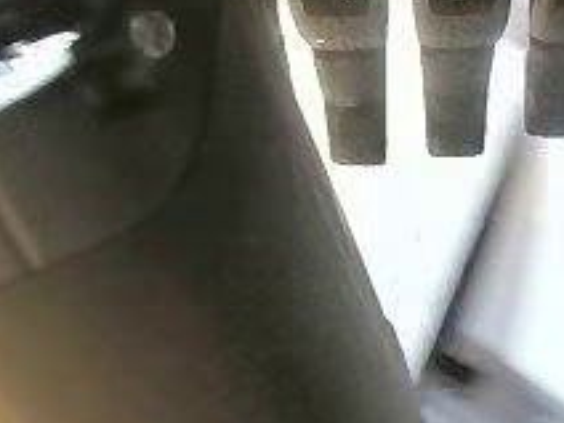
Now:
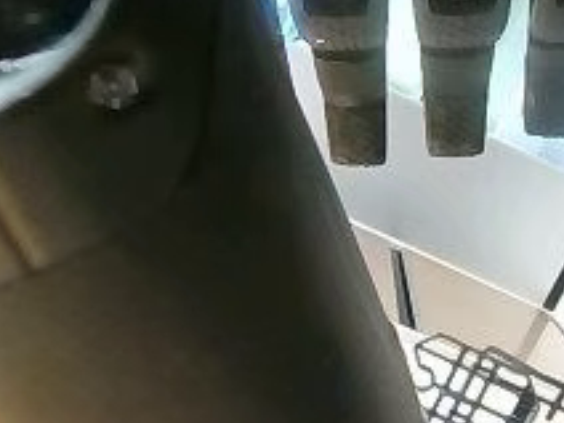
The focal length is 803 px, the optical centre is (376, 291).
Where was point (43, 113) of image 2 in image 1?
on the gripper
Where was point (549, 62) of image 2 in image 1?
on the gripper
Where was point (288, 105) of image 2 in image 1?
on the gripper
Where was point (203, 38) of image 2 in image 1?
on the gripper
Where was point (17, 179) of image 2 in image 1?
on the gripper
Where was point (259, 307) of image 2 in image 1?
on the gripper
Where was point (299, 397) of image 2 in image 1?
on the gripper
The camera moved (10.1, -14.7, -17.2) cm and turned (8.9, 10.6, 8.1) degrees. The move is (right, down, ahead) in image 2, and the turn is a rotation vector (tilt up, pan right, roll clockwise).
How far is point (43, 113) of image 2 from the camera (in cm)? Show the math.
Match in image 1: it moves with the camera, so can't triangulate
Depth by eye ≈ 5.1 cm
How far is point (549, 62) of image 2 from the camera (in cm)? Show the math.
Match in image 1: it moves with the camera, so can't triangulate
Depth by eye ≈ 15.5 cm
